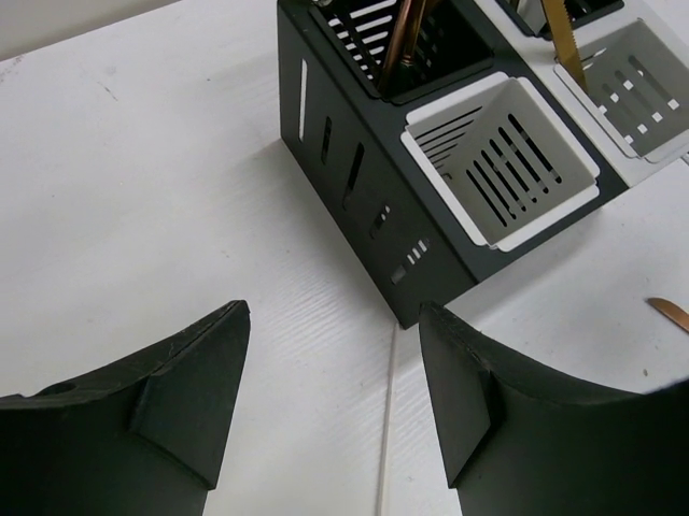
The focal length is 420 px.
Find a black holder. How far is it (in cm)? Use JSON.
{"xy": [342, 129], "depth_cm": 23.6}
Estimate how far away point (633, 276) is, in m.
0.352
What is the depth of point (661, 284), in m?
0.354
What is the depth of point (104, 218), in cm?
30.9
